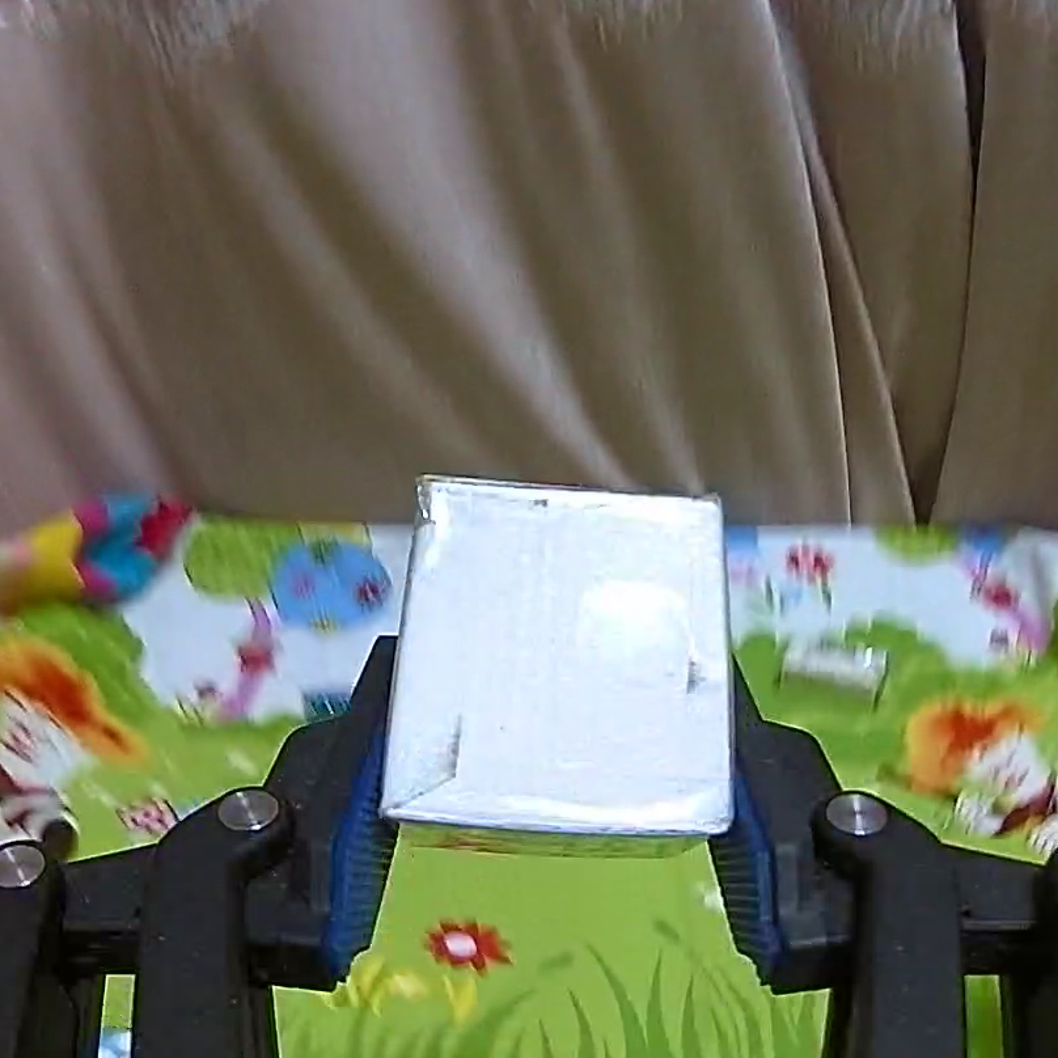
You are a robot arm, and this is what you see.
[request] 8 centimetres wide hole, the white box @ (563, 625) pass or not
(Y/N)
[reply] Y
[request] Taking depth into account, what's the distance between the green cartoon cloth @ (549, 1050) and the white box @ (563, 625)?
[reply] Estimated: 27.9 centimetres.
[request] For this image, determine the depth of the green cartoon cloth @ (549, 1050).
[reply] Roughly 26.1 centimetres.
